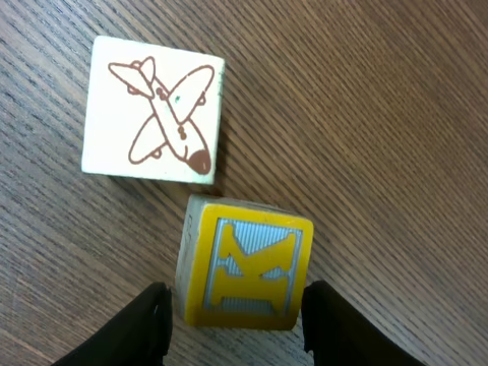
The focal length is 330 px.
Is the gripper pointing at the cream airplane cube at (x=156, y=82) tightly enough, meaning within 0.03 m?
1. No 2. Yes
1. No
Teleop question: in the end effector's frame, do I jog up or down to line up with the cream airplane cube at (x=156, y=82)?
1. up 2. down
1. up
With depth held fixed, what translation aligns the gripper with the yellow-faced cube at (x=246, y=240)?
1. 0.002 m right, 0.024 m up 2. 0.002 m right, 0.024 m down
1. 0.002 m right, 0.024 m up
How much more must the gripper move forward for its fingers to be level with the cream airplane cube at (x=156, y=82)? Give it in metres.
0.005 m
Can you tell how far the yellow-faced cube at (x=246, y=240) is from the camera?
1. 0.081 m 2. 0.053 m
1. 0.081 m
